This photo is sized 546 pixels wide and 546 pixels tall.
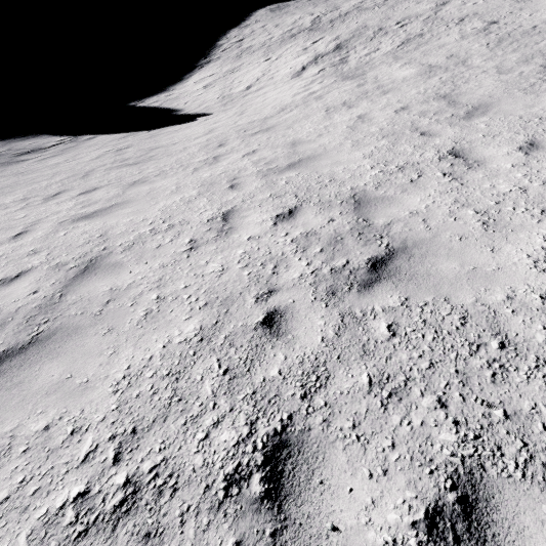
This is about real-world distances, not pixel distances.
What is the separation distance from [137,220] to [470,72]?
34.8 ft

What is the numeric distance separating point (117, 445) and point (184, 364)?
0.78 m

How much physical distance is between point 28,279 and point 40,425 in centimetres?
287

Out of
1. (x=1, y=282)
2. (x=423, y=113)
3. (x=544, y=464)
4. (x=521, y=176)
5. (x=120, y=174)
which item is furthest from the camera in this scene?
(x=120, y=174)

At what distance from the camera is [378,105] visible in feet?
31.6

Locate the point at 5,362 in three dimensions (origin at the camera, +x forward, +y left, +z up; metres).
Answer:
(3.41, 2.69, -0.91)

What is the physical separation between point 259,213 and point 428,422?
3.99 meters

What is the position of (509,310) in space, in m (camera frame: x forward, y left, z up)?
(2.79, -2.09, -0.34)

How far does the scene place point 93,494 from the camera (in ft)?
7.13

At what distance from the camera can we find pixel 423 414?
7.17 feet

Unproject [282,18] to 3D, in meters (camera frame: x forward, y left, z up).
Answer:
(31.35, -0.95, 23.60)

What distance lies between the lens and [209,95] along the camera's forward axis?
1936cm

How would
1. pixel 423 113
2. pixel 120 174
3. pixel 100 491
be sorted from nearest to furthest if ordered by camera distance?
pixel 100 491 < pixel 423 113 < pixel 120 174

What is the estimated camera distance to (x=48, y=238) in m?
6.05

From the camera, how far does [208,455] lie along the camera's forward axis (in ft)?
7.31

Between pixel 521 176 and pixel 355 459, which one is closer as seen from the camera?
pixel 355 459

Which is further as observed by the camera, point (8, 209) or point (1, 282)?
point (8, 209)

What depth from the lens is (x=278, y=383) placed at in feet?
8.54

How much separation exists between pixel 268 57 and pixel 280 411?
1018 inches

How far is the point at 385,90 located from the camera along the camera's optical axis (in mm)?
10663

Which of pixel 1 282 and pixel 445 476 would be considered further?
pixel 1 282

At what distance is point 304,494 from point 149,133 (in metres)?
15.9

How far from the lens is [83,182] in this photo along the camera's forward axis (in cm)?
940
